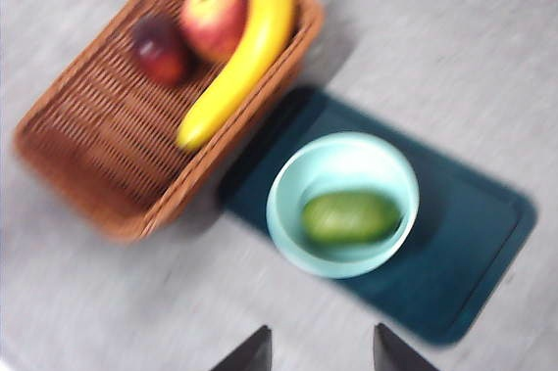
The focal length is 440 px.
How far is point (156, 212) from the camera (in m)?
0.38
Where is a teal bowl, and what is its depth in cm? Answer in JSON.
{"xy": [344, 161], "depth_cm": 38.5}
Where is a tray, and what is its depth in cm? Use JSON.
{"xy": [475, 222], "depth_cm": 39.4}
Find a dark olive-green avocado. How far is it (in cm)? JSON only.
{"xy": [342, 217], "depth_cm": 35.8}
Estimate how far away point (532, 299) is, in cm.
37.2
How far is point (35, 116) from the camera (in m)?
0.43
